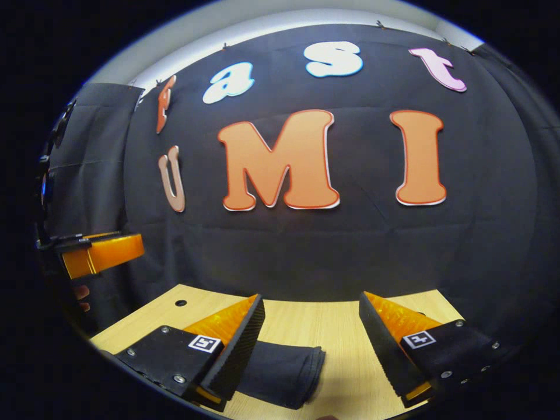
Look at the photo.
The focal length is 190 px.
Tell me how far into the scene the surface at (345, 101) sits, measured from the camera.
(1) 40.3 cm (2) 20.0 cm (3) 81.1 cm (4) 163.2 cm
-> (1) 40.3 cm
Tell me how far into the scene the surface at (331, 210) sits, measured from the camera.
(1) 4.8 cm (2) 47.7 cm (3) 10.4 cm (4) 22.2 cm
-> (2) 47.7 cm
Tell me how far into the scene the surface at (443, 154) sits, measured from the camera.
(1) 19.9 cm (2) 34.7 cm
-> (2) 34.7 cm
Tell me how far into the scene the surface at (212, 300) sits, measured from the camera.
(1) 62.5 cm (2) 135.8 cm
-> (1) 62.5 cm
